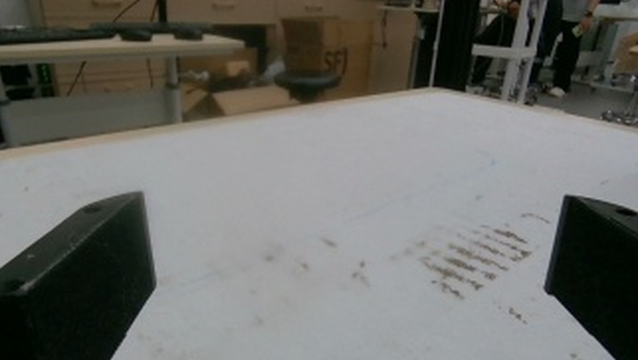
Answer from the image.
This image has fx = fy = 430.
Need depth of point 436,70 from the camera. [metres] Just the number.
1.41
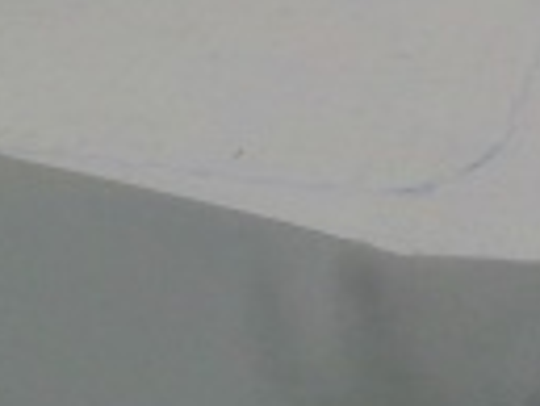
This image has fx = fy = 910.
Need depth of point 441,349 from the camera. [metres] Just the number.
0.15
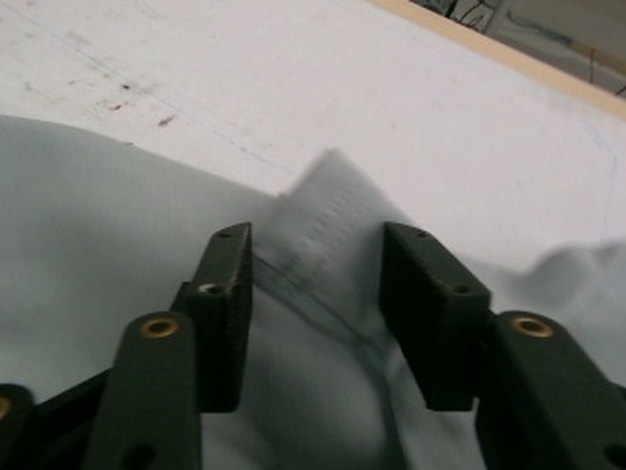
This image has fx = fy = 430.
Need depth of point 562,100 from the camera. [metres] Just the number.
0.29
